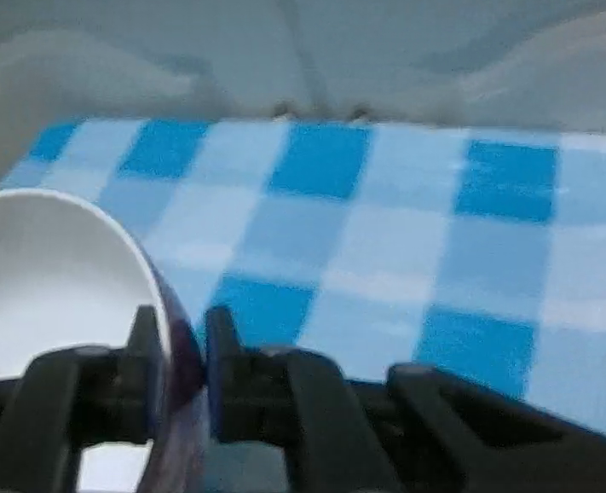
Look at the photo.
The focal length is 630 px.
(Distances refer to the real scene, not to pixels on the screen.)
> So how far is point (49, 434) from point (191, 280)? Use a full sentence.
The direct distance between point (49, 434) and point (191, 280) works out to 10.8in.
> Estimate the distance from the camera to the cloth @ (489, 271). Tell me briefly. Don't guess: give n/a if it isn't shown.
The camera sees the cloth @ (489, 271) at a depth of 11.9in.
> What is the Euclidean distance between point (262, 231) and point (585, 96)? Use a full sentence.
The actual distance between point (262, 231) and point (585, 96) is close to 7.8in.
